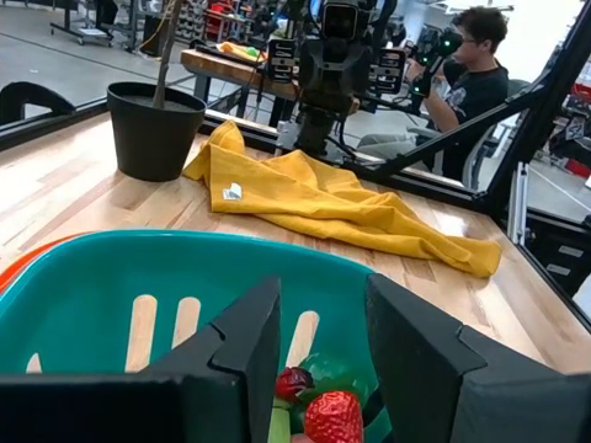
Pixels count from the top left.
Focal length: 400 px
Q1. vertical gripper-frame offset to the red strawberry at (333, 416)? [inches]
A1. 4.2 inches down

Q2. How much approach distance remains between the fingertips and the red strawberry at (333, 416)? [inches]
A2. 2.4 inches

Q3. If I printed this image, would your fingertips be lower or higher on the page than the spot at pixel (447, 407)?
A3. higher

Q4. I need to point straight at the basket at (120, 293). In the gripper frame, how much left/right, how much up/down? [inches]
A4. 4.4 inches to the left; 2.4 inches down

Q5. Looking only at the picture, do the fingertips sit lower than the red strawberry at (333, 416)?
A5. no

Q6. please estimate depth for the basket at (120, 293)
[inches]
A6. 9.2 inches

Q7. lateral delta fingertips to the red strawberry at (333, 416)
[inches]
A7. 0.4 inches to the right

